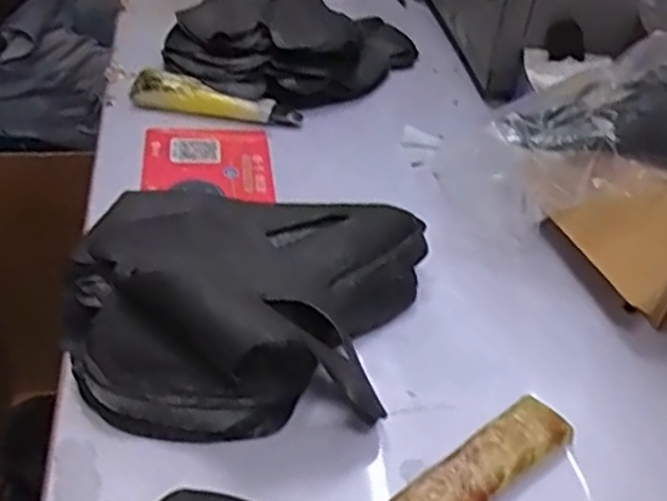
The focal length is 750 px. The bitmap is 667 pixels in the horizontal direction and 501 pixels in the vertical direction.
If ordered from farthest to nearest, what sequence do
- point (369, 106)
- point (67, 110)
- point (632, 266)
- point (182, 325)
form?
point (67, 110) > point (369, 106) > point (632, 266) > point (182, 325)

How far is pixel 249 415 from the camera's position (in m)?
0.461

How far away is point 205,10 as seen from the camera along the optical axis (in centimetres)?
82.2

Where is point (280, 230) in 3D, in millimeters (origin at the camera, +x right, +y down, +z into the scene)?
(-39, -15, 551)

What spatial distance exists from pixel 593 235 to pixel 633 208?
36 millimetres

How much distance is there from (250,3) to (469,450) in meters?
0.589

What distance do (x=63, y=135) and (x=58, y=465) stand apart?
0.871 meters

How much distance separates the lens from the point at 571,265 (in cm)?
63.0

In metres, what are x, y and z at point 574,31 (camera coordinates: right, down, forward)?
(0.254, -0.232, 0.799)

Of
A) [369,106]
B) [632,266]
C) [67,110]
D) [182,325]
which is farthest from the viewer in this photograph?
[67,110]

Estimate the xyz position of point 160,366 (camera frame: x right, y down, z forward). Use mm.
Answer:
(-104, 70, 450)

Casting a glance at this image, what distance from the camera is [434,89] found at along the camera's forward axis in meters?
0.858

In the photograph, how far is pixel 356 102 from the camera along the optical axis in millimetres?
806

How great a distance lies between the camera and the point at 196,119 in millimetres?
740

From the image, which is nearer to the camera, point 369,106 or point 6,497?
point 369,106

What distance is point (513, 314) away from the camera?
58.5 centimetres

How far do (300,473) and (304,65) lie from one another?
1.529ft

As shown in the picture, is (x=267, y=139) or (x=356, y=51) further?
(x=356, y=51)

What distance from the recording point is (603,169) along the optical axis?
59.1 cm

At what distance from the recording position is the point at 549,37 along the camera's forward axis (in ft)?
2.644

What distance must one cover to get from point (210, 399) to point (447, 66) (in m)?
0.602

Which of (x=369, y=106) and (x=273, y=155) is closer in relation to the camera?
(x=273, y=155)

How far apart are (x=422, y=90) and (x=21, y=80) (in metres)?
0.602
